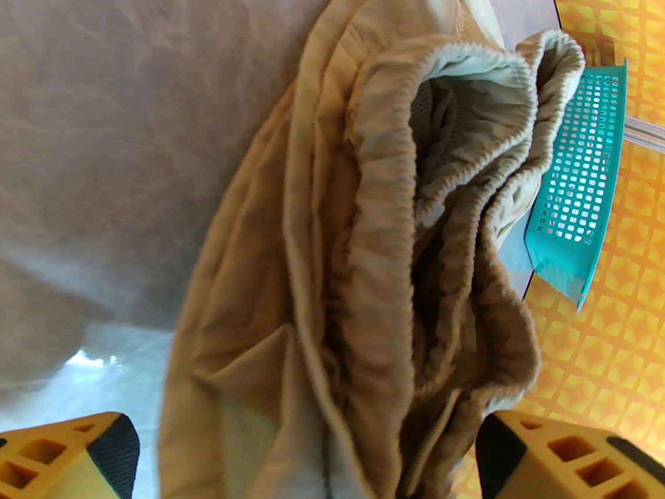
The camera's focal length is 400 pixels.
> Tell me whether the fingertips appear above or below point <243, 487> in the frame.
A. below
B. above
B.
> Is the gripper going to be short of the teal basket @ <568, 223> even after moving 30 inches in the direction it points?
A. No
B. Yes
A.
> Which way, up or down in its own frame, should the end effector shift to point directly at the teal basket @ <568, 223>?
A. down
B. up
A.
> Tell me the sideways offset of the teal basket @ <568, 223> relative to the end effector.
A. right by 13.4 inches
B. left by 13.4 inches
A.
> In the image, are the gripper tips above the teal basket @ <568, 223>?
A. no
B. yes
A.
